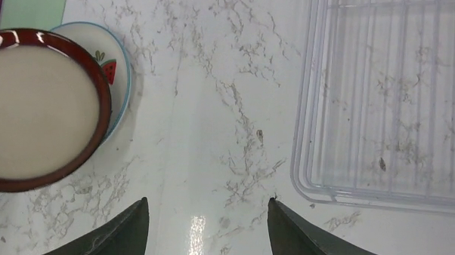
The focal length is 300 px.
**Moving the sprigged cream plate near (93, 37) the least distance sideways to touch a side border, which border, right or left, would it touch?
[A] left [B] right**
A

**If the dish rack near (375, 137) were pushed a little toward the right edge of the frame, would it get farther from the centre?
[A] yes [B] no**
A

**If the image were mistakenly rotated a full 360 degrees, which side of centre would the dish rack near (375, 137) land on, left or right?
[A] left [B] right**
B

